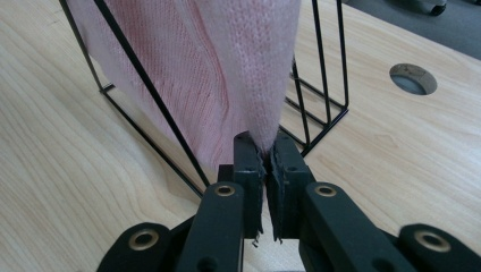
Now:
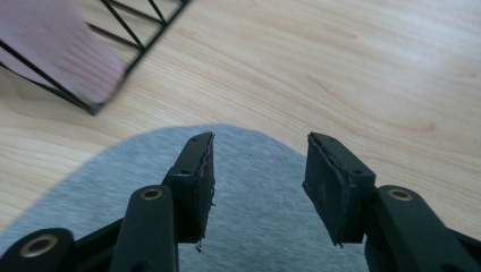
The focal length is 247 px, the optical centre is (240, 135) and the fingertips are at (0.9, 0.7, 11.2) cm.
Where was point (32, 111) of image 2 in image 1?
[175, 208]
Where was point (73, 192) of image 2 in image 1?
out of view
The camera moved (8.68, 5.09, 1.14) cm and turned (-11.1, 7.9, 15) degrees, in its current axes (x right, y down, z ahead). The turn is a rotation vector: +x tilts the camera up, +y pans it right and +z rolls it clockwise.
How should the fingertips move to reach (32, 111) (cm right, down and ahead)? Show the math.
In image 1: (175, 208)
Lens distortion: small
Without the rotation = (175, 208) rotated by (11.1, -7.9, -15) degrees = (156, 179)
Parallax in x = 156 - 32 = 124 px
Pixels from centre = 156 - 240 = -84 px
Depth = (focal length * move right - pixels from centre * move ahead) / parallax = (247 * 8.68 - (-84) * 1.14) / 124 = (2143.96 - (-95.76)) / 124 = 2239.72 / 124 = 18.1 cm
Right of the camera: about -15.4 cm
Down from the camera: about -1.8 cm
From the fingertips = (right, down, depth) - fingertips = (-15.4, -1.8, 18.1) - (0.9, 0.7, 11.2) = (-16.3, -2.5, 6.9) cm
Is that point where the fingertips would close? no
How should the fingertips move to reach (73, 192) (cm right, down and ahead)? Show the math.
In image 1: out of view, so can't triangulate
Estimated depth: about 14.9 cm
Right of the camera = (x - centre x) * depth / focal length = (73 - 240) * 14.9 / 247 = -10.1 cm
Down from the camera = (y - centre y) * depth / focal length = (192 - 135) * 14.9 / 247 = 3.4 cm
From the fingertips = (right, down, depth) - fingertips = (-10.1, 3.4, 14.9) - (0.9, 0.7, 11.2) = (-11.0, 2.7, 3.7) cm
Is that point where the fingertips would close? no
